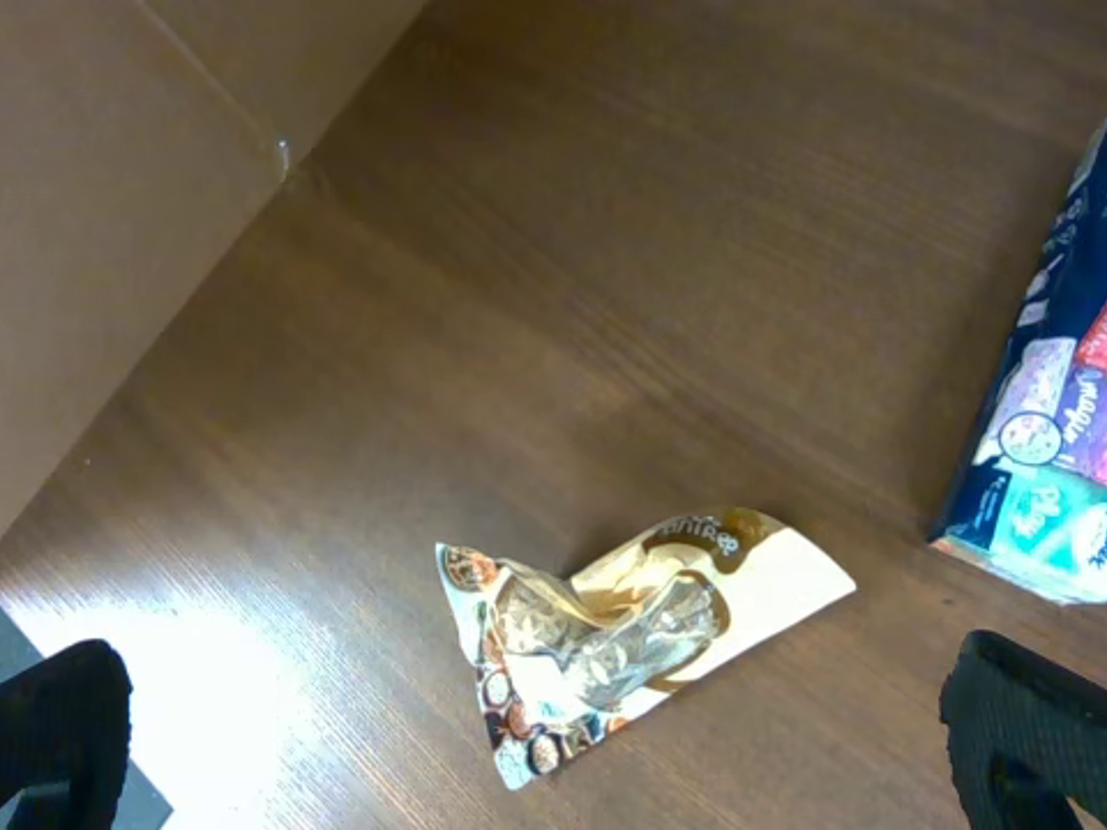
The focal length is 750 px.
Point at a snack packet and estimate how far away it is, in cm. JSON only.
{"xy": [582, 646], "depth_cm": 39.2}
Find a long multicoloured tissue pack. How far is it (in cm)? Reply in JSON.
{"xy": [1038, 519], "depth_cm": 35.0}
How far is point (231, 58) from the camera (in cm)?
50.0
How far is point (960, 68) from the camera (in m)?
0.490
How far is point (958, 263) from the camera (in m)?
0.452
